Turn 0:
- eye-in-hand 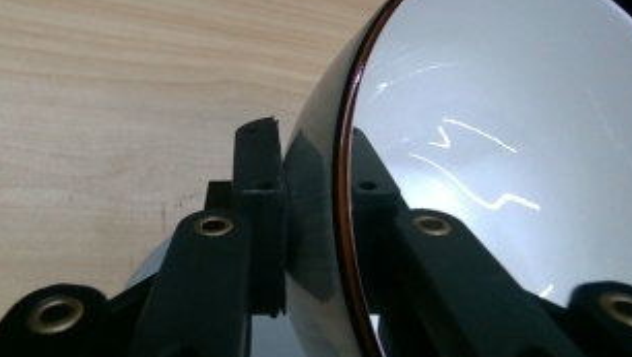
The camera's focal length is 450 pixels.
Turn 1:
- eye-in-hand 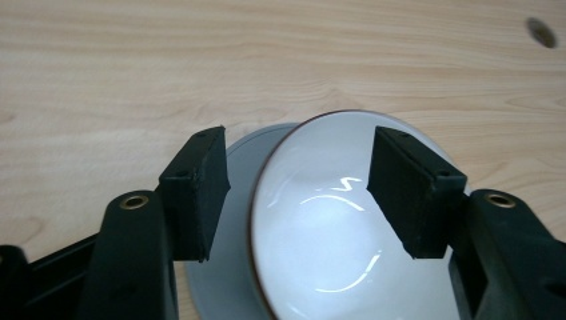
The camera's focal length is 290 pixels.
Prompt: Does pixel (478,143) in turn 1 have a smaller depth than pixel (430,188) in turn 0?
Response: no

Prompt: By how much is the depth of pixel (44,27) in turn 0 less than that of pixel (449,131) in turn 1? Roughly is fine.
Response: 4 centimeters

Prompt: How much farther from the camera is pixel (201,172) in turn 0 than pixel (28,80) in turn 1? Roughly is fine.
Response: 6 centimeters

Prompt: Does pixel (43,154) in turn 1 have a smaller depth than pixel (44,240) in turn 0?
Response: yes

